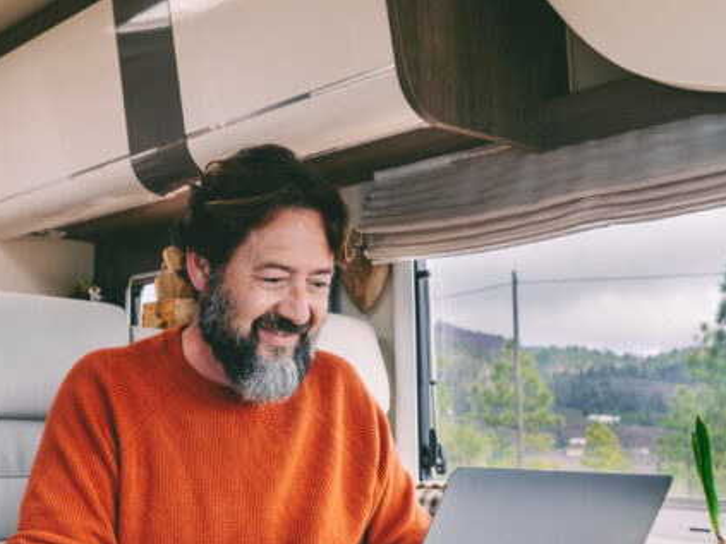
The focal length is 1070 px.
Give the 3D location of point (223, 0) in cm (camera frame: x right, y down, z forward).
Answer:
(-34, -66, 256)

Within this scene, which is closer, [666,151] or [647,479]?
[647,479]

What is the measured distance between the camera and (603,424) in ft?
8.70

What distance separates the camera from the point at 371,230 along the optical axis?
117 inches

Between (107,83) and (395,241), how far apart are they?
0.92 m

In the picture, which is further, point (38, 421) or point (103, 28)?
point (103, 28)

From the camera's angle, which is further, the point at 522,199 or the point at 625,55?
the point at 522,199

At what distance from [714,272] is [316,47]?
3.27ft

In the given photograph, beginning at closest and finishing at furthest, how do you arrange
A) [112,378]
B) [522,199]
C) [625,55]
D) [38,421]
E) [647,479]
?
[647,479] → [112,378] → [38,421] → [625,55] → [522,199]

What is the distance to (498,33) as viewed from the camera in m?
2.47

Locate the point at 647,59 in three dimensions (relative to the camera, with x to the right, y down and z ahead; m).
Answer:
(0.54, -0.41, 2.15)

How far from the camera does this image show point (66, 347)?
72.8 inches

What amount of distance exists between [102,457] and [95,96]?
177 cm

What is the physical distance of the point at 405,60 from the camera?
2.23 metres

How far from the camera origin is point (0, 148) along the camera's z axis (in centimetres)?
341

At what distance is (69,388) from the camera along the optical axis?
151cm

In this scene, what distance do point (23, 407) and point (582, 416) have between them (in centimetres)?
143

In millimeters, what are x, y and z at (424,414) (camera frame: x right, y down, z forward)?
(156, 380, 2991)

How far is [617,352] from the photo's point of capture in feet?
8.68

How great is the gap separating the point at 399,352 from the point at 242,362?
1.47 m

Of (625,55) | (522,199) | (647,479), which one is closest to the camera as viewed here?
(647,479)

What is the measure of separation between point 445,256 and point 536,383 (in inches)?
16.1

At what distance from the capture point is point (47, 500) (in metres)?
1.38
